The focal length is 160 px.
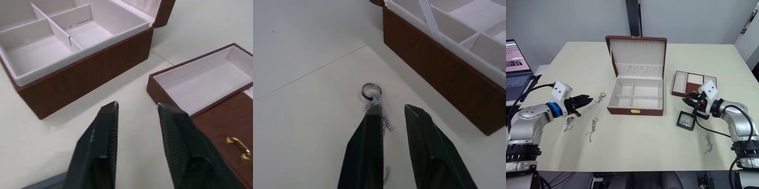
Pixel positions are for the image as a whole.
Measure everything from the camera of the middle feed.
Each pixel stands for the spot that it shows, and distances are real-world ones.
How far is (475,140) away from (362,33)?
0.198m

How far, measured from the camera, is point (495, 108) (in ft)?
0.374

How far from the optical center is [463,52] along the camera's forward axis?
11.6 centimetres

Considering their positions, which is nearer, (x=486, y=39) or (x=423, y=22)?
(x=423, y=22)

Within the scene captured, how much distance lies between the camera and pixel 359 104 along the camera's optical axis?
163 millimetres

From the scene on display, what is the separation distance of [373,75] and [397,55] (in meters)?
0.039

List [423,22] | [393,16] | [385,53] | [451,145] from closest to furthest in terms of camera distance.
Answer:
1. [451,145]
2. [423,22]
3. [393,16]
4. [385,53]

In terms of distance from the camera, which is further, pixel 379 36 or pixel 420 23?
pixel 379 36

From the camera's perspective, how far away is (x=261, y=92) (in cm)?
18.3

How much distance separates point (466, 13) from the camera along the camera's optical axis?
0.755ft

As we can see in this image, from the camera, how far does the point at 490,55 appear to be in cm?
17.0

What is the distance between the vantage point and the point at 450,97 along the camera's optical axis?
0.151m

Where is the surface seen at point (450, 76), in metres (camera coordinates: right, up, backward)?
(0.062, 0.016, -0.135)

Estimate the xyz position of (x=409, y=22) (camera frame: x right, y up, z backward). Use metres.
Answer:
(0.028, 0.070, -0.149)

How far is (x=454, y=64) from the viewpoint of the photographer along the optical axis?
12.6cm

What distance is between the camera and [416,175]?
76 mm

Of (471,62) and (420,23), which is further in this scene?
(420,23)

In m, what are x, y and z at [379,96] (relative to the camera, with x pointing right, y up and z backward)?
(-0.001, -0.002, -0.166)

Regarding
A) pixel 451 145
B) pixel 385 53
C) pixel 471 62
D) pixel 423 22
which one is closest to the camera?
pixel 451 145

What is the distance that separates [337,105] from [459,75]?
0.391 feet

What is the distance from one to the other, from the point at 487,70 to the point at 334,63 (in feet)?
0.539

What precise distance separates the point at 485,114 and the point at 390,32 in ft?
0.417

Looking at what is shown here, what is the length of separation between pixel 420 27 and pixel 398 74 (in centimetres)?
5.9
